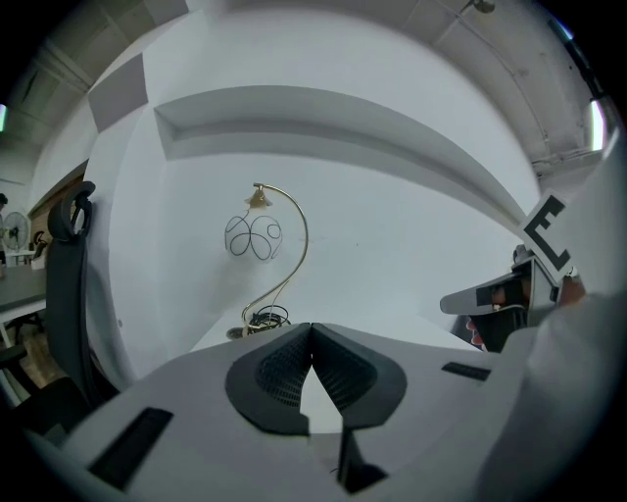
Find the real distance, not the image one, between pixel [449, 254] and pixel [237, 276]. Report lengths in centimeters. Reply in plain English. About 91.0 cm.
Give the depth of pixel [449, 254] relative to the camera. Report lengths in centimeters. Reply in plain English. Roughly 56.1 cm.
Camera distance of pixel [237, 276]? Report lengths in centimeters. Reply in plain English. I'd estimate 44.5 cm.
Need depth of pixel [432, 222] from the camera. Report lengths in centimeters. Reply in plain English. It's about 53.7 cm away.
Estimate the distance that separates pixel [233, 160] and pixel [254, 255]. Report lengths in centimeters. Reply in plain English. Roughly 38.4 cm in a straight line.
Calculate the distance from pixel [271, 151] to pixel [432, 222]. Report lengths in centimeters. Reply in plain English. roughly 70.5 cm
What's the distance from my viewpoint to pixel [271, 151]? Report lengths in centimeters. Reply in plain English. Estimated at 43.8 cm.
